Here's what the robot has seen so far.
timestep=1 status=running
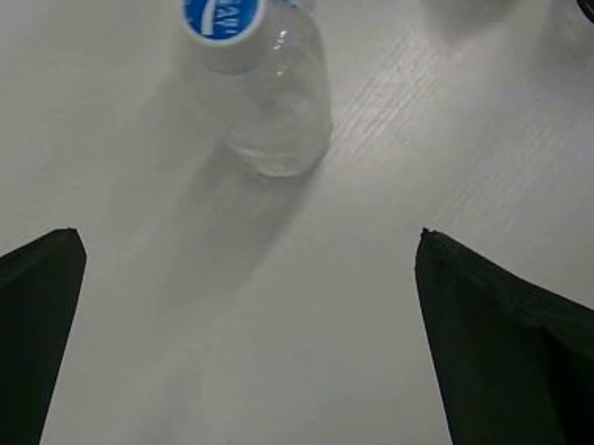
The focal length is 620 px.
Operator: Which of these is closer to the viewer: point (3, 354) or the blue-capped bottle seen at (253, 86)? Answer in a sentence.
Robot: Of point (3, 354) and the blue-capped bottle seen at (253, 86), the one in front from the camera's view is point (3, 354).
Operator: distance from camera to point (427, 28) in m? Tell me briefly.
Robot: Point (427, 28) is at a depth of 0.394 m.
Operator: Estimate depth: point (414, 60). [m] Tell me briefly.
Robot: The distance between the lens and point (414, 60) is 0.393 m.
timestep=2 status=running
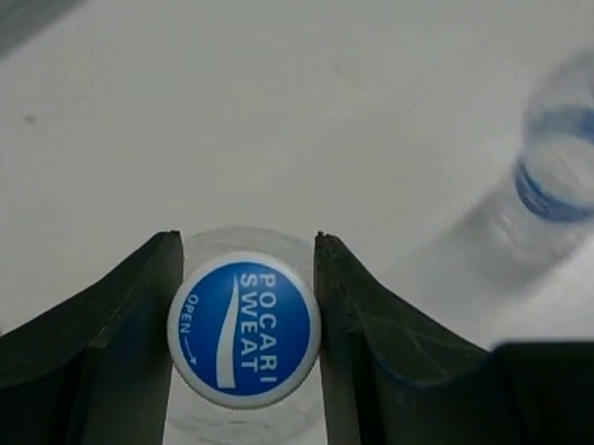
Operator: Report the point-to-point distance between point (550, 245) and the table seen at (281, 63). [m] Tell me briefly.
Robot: Straight-line distance, point (550, 245) to the table seen at (281, 63): 0.267 m.
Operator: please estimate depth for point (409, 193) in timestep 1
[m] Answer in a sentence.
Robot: By my estimate, point (409, 193) in timestep 1 is 0.388 m from the camera.
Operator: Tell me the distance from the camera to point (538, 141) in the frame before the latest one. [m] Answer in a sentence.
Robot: From the lens, point (538, 141) in the frame before the latest one is about 0.385 m away.
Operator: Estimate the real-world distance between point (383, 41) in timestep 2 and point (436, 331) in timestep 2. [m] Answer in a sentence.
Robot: Measured point to point, point (383, 41) in timestep 2 and point (436, 331) in timestep 2 are 0.462 m apart.
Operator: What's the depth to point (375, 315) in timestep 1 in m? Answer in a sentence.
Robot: From where the picture was taken, point (375, 315) in timestep 1 is about 0.384 m away.
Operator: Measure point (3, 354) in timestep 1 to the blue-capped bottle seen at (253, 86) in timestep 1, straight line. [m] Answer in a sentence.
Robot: The distance separating point (3, 354) in timestep 1 and the blue-capped bottle seen at (253, 86) in timestep 1 is roughly 0.137 m.
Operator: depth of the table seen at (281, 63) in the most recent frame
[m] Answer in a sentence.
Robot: The table seen at (281, 63) in the most recent frame has a depth from the camera of 0.529 m.
